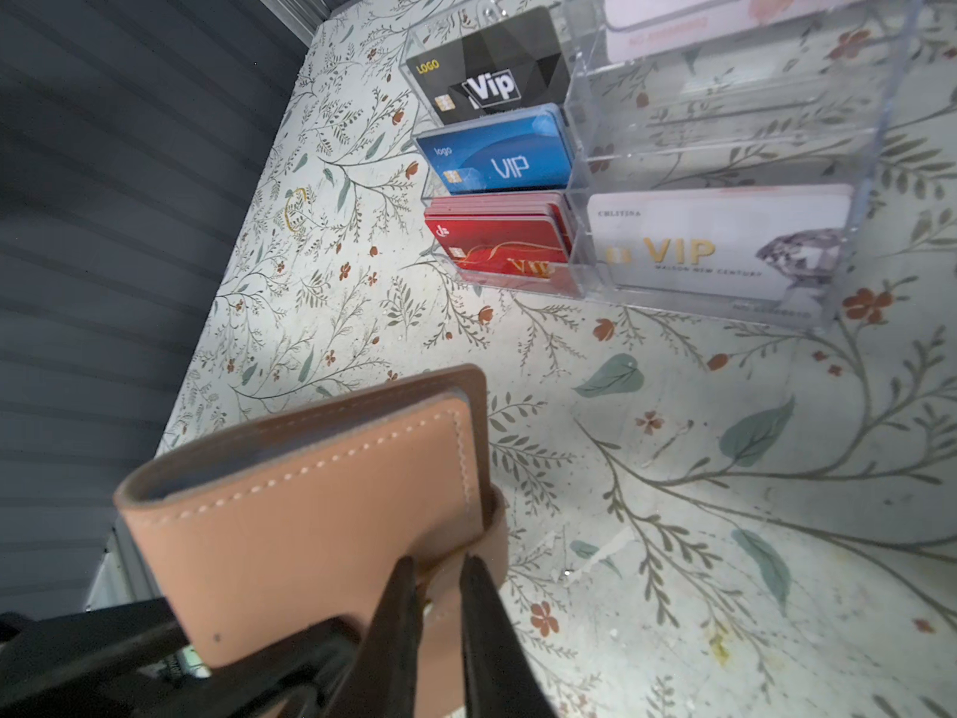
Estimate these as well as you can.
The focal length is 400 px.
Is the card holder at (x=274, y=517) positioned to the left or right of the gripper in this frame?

Left.

